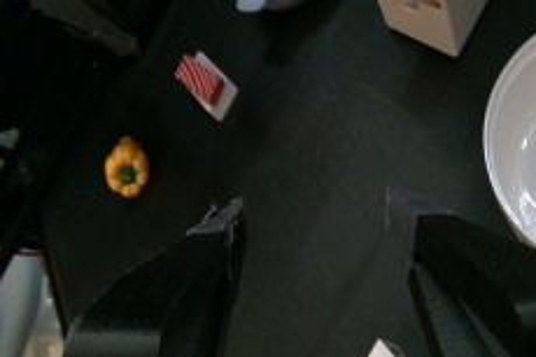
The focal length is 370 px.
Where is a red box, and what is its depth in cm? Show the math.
Position in the image: (206, 85)
Opposite edges: (181, 58), (229, 106)
Apparent size = sqrt((229 - 181)**2 + (106 - 58)**2) = 68 px
Physical size ~ 7.9 cm
Depth = focal length * physical size / apparent size = 370 * 7.9 / 68 = 43.0 cm
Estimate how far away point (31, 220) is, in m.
0.600
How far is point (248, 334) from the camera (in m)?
0.327
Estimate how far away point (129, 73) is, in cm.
59.8
